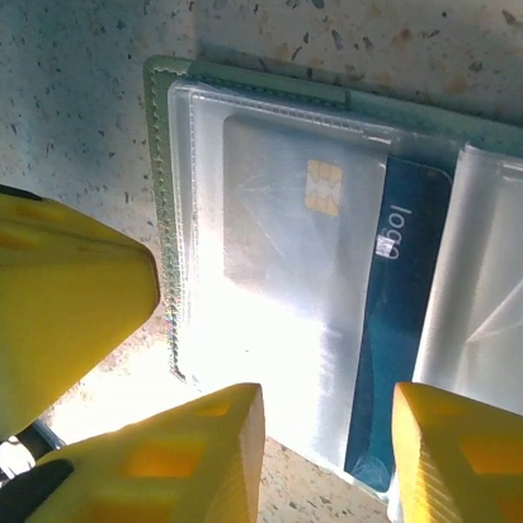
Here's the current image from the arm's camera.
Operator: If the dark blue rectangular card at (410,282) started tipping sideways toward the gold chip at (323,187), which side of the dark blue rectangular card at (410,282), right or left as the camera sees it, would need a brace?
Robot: left
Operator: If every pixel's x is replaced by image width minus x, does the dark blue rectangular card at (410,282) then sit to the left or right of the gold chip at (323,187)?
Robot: left
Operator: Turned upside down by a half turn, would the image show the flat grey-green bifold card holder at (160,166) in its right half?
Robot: yes
